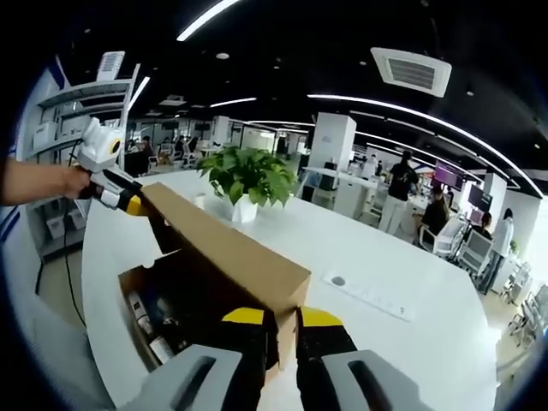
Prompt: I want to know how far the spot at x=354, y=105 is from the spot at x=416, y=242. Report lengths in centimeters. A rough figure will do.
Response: About 407 cm, straight-line.

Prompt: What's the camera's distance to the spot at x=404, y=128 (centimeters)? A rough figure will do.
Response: It's roughly 432 cm from the lens.

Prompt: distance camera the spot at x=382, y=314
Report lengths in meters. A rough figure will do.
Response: Depth: 0.36 m.

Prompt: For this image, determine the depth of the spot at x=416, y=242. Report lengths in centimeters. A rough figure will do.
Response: The camera is 218 cm from the spot at x=416, y=242.

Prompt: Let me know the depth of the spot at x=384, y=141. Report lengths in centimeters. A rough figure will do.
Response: It's about 539 cm away.

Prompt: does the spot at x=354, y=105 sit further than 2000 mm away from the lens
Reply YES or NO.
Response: YES

